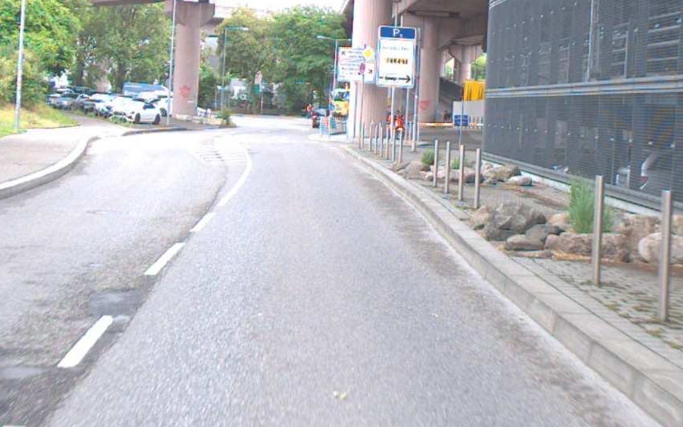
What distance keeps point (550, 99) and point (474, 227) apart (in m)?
13.7

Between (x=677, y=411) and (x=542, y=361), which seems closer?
(x=677, y=411)

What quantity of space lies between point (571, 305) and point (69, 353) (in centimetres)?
374

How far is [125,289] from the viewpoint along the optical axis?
37.0ft

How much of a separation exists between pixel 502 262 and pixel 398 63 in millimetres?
34522

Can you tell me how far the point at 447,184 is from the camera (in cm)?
2421

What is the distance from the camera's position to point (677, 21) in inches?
782

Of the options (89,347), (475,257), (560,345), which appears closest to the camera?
(89,347)

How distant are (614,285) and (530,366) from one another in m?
3.09

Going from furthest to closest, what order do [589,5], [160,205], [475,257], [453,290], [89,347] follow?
1. [589,5]
2. [160,205]
3. [475,257]
4. [453,290]
5. [89,347]

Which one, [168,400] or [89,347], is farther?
[89,347]

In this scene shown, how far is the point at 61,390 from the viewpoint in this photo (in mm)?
7243

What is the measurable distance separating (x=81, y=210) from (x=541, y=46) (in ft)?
48.2

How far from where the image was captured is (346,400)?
7102mm

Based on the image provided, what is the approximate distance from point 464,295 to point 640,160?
1122 cm

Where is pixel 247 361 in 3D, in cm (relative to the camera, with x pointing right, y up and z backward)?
(-58, -87, -805)

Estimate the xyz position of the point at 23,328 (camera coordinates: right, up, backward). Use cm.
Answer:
(-225, -77, -923)

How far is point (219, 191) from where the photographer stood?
25.0 metres

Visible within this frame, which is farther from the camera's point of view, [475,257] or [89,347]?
[475,257]

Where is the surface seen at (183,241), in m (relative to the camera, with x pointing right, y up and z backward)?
(-1.89, -0.32, -15.56)

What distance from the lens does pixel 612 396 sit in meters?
7.40

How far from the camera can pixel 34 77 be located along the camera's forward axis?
65.9m

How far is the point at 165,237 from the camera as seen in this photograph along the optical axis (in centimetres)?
1586
